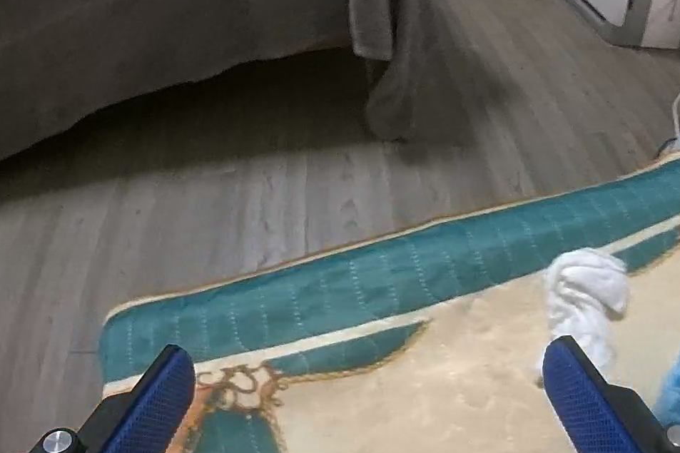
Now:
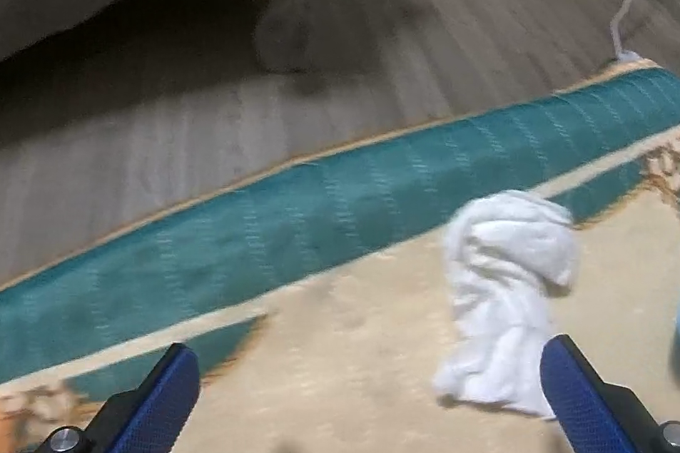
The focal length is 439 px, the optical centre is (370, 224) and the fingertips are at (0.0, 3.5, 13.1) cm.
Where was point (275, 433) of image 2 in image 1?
[425, 400]
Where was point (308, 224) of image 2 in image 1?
[454, 263]
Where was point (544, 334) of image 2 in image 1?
[605, 341]
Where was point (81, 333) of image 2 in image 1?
[281, 328]
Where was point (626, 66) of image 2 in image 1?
[674, 155]
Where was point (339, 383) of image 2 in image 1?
[471, 368]
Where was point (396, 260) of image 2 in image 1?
[512, 290]
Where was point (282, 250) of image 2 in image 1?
[437, 279]
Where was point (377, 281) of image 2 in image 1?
[499, 303]
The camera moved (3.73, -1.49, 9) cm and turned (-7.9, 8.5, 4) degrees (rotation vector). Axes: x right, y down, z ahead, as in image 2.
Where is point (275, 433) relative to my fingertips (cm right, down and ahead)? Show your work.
Same point in image 1: (425, 400)
Lens distortion: significant, but it mostly cancels in the depth
With the camera's turn undone = (425, 400) rotated by (7.9, -8.5, -4) degrees = (368, 330)
Disparity in y = 330 - 433 = -103 px
Pixels from centre = 330 - 224 = 106 px
Depth = (focal length · move down - pixels from centre · move ahead) / disparity = (439 · (-1.49) - 106 · 9) / (-103) = (-654.11 - 954) / (-103) = -1608.11 / (-103) = 15.6 cm
Right of the camera ≈ -3.7 cm
Down from the camera ≈ 8.2 cm
From the fingertips = (right, down, depth) - fingertips = (-3.7, 8.2, 15.6) - (0.0, 3.5, 13.1) = (-3.7, 4.7, 2.5) cm
Between the fingers? no
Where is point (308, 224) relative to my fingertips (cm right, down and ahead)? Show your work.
Same point in image 1: (454, 263)
Lens distortion: small
With the camera's turn undone = (454, 263) rotated by (7.9, -8.5, -4) degrees = (388, 199)
Disparity in x = 388 - 308 = 80 px
Pixels from centre = 388 - 370 = 18 px
Depth = (focal length · move right - pixels from centre · move ahead) / disparity = (439 · 3.73 - 18 · 9) / 80 = (1637.47 - 162) / 80 = 1475.47 / 80 = 18.4 cm
Right of the camera = (x - centre x) · depth / focal length = (308 - 370) · 18.4 / 439 = -2.6 cm
Down from the camera = (y - centre y) · depth / focal length = (224 - 224) · 18.4 / 439 = 0.0 cm
From the fingertips = (right, down, depth) - fingertips = (-2.6, 0.0, 18.4) - (0.0, 3.5, 13.1) = (-2.6, -3.5, 5.3) cm
Between the fingers? no
